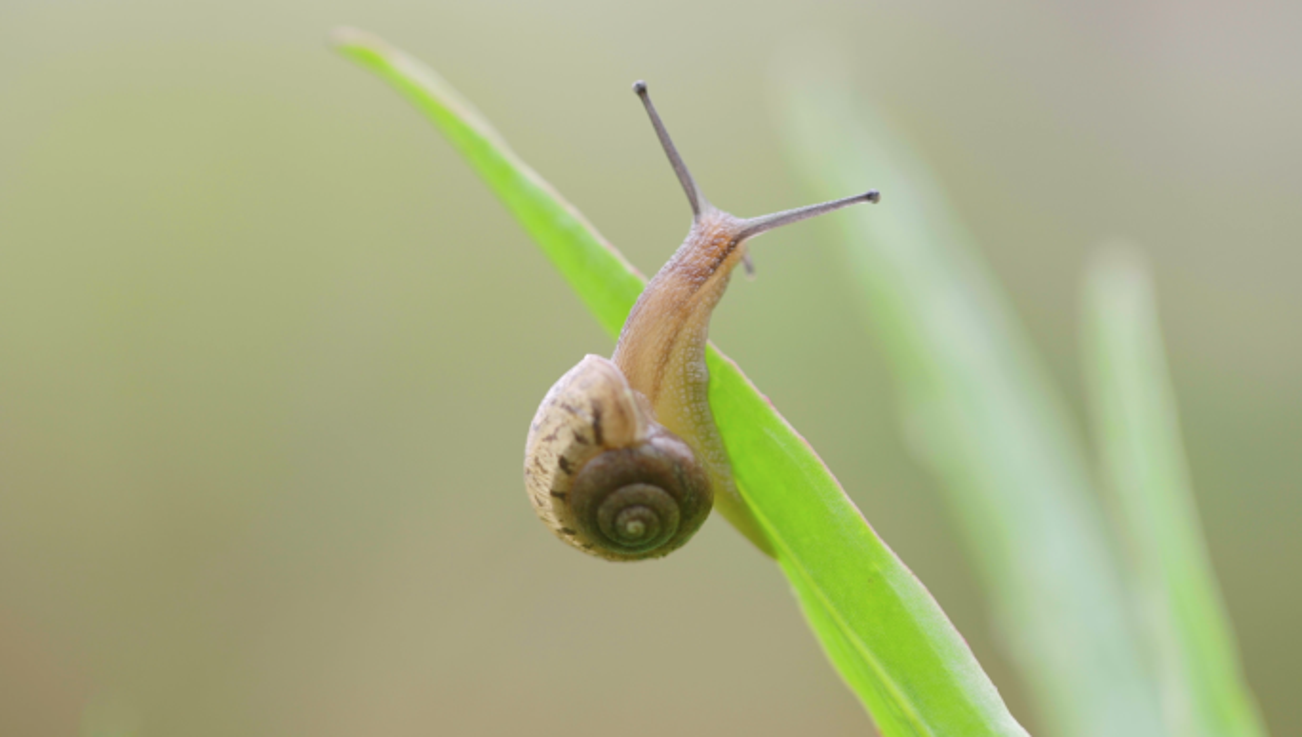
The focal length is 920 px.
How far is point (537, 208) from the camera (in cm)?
4.2
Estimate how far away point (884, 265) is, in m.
0.068
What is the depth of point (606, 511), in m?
0.050
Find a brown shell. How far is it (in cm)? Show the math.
Position in the image: (611, 469)
Opposite edges: (552, 387), (672, 549)
Size in the image = √((672 - 552)² + (549 - 387)²) = 202 px
Physical size ≈ 1.1 cm
Distance from the camera = focal length × physical size / size in the image = 920 × 1.1 / 202 = 5.0 cm
